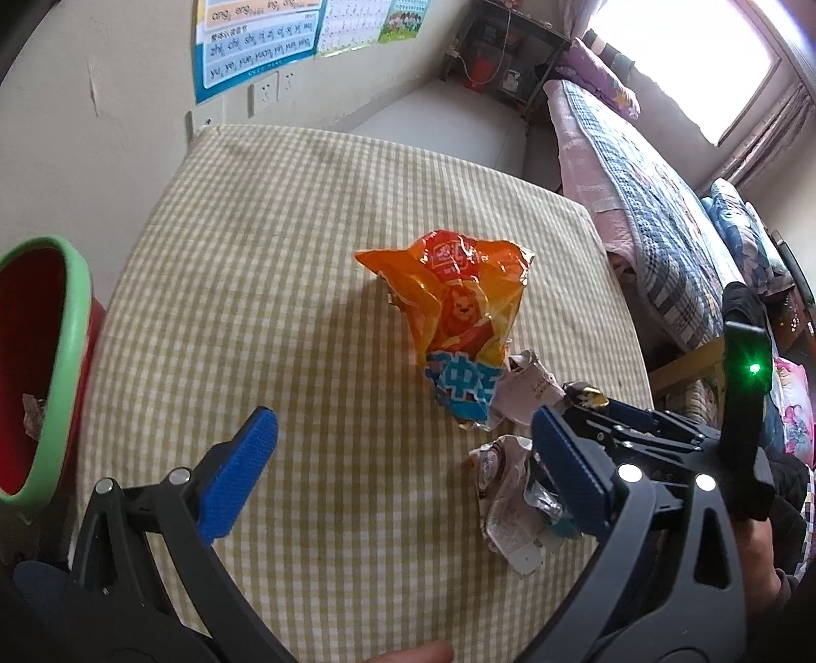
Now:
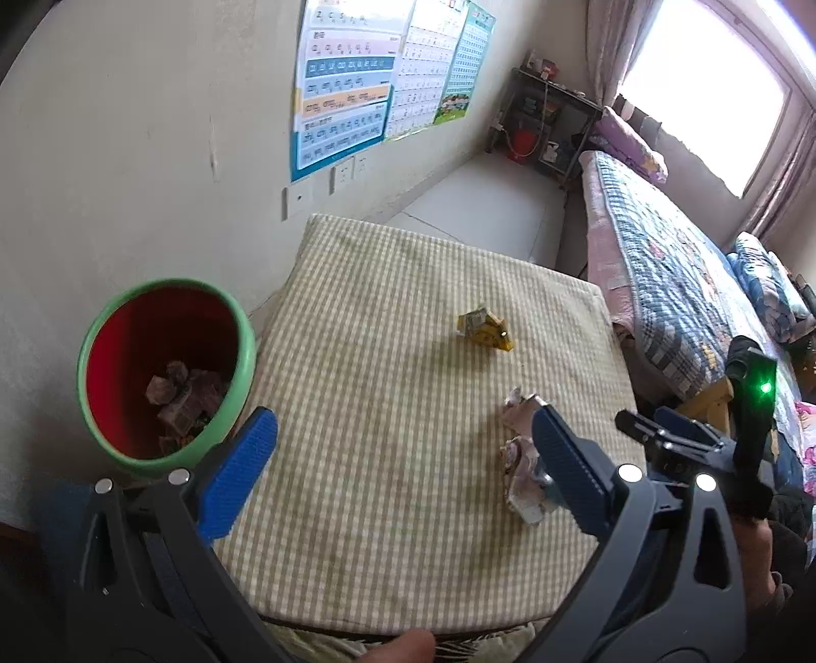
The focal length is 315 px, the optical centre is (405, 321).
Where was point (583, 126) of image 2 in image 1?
[548, 56]
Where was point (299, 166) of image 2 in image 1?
[205, 84]
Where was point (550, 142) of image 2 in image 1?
[510, 71]
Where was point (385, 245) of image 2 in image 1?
[289, 148]
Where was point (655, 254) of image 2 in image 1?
[641, 181]
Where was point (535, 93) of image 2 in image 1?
[496, 21]
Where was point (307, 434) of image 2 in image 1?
[157, 450]
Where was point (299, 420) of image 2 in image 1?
[145, 427]
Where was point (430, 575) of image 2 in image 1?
[374, 644]
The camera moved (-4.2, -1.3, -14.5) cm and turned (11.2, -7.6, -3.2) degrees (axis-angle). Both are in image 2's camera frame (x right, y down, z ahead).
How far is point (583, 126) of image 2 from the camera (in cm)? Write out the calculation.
Match in image 1: (548, 56)
Lens distortion: too large to triangulate
Depth by eye: about 182.8 cm
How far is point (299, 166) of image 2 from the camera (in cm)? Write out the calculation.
Match in image 1: (205, 84)
Lens distortion: too large to triangulate
Depth by eye: about 62.1 cm
